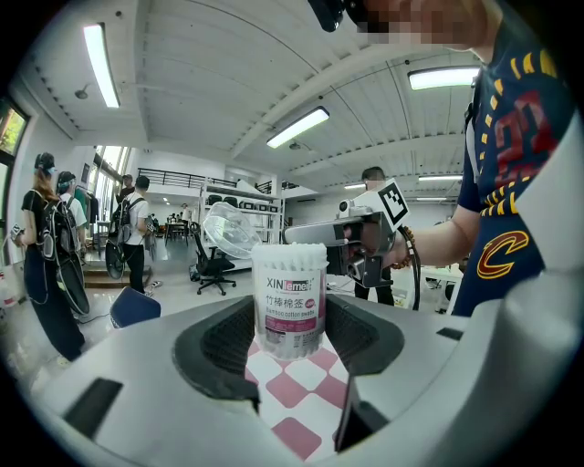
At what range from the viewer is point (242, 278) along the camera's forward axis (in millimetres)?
2708

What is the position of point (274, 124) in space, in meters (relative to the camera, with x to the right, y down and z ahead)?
(-0.289, -1.898, 2.088)

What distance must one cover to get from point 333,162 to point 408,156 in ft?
6.205

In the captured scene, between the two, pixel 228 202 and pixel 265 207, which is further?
pixel 265 207

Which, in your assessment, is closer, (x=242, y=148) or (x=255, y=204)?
(x=242, y=148)

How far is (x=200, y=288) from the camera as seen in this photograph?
74.15 inches

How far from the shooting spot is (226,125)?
6.754 feet

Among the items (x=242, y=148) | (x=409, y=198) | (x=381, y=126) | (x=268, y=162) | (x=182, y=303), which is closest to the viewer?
(x=182, y=303)

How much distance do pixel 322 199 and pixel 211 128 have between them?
207.95 inches

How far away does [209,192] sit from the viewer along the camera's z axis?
276.7 cm

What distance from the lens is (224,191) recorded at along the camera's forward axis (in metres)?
2.769

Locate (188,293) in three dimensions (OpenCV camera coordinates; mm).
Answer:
(-1664, 1024, 1833)

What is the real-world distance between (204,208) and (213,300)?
1.645m

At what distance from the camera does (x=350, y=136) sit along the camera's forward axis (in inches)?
89.15

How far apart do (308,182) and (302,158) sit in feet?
5.423

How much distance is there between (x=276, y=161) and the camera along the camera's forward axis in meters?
3.699

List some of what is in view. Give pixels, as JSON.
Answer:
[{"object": "lid", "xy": [229, 231]}, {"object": "container", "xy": [290, 302]}]

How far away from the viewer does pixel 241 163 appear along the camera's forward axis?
10.996 ft
